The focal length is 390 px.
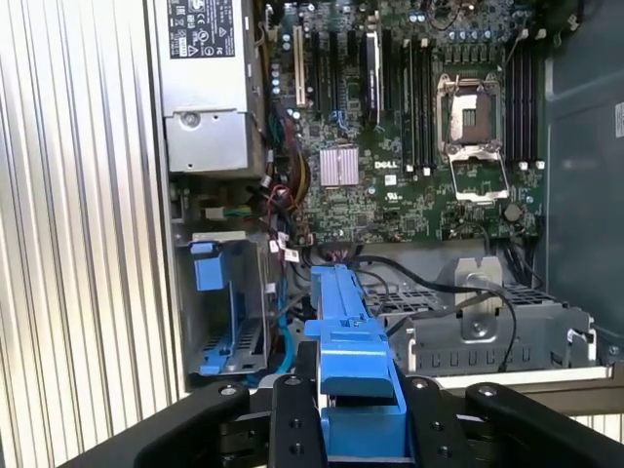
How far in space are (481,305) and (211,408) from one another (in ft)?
1.176

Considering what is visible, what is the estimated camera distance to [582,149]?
1.329 feet

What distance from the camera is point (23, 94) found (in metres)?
0.476

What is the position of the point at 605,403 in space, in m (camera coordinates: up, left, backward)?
(-0.144, -0.259, -0.337)

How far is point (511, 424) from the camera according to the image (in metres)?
0.100

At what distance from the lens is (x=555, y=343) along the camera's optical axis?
386mm

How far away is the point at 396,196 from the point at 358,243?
73mm

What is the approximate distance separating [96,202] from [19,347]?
22.1cm

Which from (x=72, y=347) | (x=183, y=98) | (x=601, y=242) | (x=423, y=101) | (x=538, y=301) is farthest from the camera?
(x=72, y=347)

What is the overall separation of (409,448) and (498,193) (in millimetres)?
403

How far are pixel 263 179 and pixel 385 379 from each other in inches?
14.86

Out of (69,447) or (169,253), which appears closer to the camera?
(169,253)

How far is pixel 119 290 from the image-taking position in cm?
50.0

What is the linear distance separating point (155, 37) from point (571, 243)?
463mm

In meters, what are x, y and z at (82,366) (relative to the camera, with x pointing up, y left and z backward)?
(-0.168, 0.303, -0.505)

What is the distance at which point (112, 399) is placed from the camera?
508 millimetres

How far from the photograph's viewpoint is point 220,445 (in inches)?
4.01

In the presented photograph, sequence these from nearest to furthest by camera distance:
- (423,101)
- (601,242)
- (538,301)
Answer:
(601,242) < (538,301) < (423,101)

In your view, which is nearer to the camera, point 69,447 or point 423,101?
point 423,101

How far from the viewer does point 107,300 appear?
501 millimetres

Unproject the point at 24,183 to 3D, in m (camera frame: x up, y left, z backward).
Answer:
(0.072, 0.373, -0.496)

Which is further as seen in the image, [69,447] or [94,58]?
[69,447]

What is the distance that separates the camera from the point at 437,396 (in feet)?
0.334
